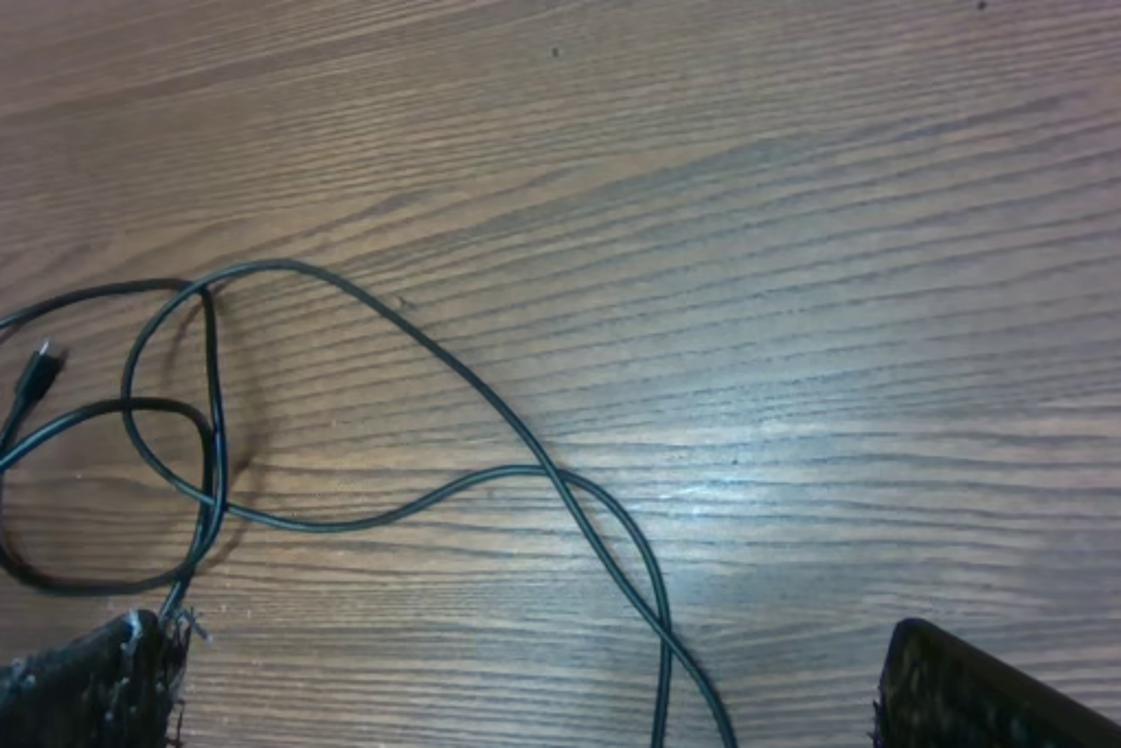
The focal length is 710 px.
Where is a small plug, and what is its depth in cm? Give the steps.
Location: (47, 360)
Edge pixels: (21, 400), (57, 347)
Apparent size = sqrt((57 - 21)^2 + (400 - 347)^2) = 64 px
Actual size: about 3.1 cm
Distance = focal length * actual size / apparent size = 710 * 3.1 / 64 = 34.4 cm
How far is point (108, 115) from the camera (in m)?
0.390
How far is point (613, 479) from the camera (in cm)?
27.8
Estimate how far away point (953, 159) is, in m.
0.275
